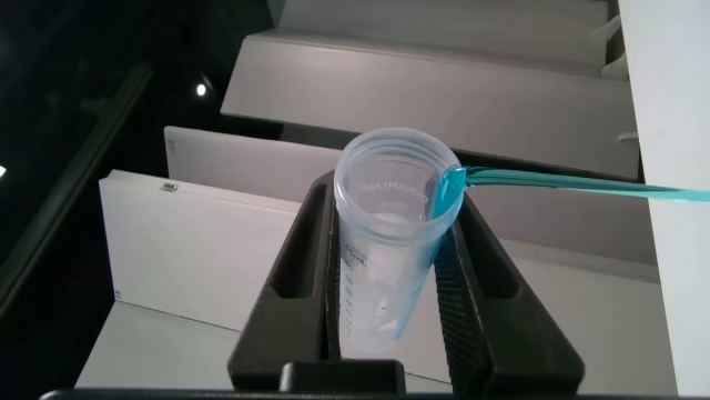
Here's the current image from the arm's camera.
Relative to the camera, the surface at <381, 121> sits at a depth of 60 inches.
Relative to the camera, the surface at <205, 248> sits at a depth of 40 inches.
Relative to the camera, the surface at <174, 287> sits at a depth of 44 inches.
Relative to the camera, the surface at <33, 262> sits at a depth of 72 inches.
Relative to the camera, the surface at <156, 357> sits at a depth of 44 inches.
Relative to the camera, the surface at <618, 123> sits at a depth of 56 inches.
